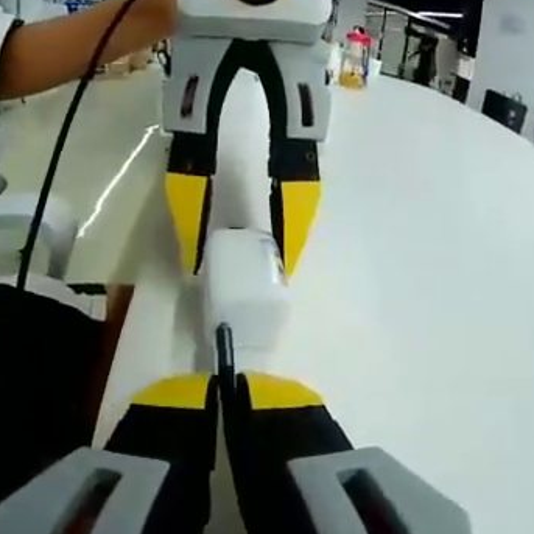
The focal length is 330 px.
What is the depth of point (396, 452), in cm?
10.2
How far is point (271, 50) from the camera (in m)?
0.17
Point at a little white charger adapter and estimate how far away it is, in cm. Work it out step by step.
Location: (245, 288)
Endpoints: (204, 301), (287, 296)
Apparent size = sqrt((287 - 204)^2 + (301 - 296)^2) = 83 px
Real size ≈ 3.7 cm
Depth = focal length * real size / apparent size = 330 * 3.7 / 83 = 14.7 cm
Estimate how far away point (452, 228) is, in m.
0.25
